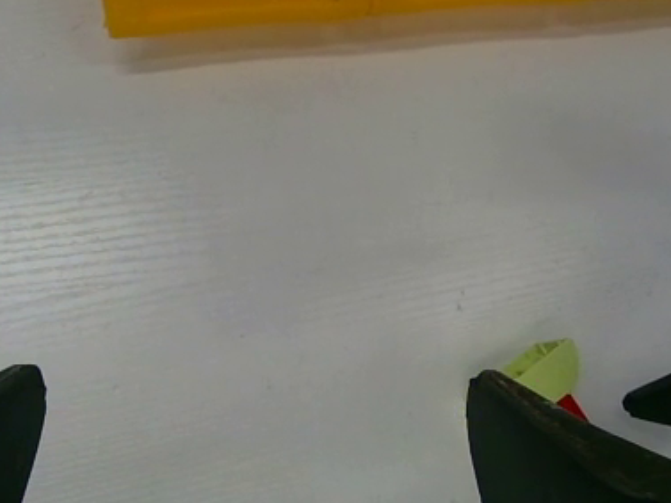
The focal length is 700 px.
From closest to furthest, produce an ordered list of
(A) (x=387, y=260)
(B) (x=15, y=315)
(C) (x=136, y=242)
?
(B) (x=15, y=315)
(C) (x=136, y=242)
(A) (x=387, y=260)

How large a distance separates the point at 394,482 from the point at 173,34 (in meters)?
0.24

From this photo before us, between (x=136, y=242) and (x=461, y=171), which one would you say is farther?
(x=461, y=171)

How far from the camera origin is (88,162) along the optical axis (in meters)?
0.31

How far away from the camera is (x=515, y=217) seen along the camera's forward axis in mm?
359

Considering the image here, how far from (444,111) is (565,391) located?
5.88 inches

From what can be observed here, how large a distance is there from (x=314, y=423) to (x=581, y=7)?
0.27m

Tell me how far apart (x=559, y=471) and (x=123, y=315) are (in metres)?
0.24

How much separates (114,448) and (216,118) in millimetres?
159

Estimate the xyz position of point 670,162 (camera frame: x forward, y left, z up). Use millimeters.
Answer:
(388, -177, 47)

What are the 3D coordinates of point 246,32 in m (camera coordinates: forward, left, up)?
(0.346, 0.044, 0.107)

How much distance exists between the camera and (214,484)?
295 mm

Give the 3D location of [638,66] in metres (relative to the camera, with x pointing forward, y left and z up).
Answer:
(0.397, -0.163, 0.099)

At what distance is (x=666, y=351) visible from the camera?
0.36 m

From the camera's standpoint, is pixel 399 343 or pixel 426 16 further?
pixel 426 16

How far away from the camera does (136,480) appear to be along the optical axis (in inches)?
11.31

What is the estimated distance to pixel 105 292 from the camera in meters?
0.30

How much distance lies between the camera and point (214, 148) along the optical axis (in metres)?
0.33

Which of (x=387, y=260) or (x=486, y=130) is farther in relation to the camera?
(x=486, y=130)

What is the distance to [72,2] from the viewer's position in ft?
1.07

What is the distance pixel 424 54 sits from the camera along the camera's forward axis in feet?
1.20

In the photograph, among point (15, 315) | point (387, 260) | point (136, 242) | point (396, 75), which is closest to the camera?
point (15, 315)

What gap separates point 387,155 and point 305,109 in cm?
4.6
